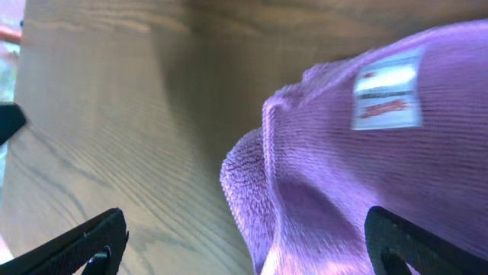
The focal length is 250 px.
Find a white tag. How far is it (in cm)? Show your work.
Pixel: (385, 92)
Opposite edges: (386, 128), (389, 57)
Apparent span = sqrt((389 - 386)^2 + (128 - 57)^2) = 71 px
Real span ≈ 3.3 cm
Distance = focal length * real span / apparent span = 250 * 3.3 / 71 = 11.6 cm
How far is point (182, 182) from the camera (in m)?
0.22
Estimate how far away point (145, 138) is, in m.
0.25
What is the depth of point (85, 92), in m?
0.33
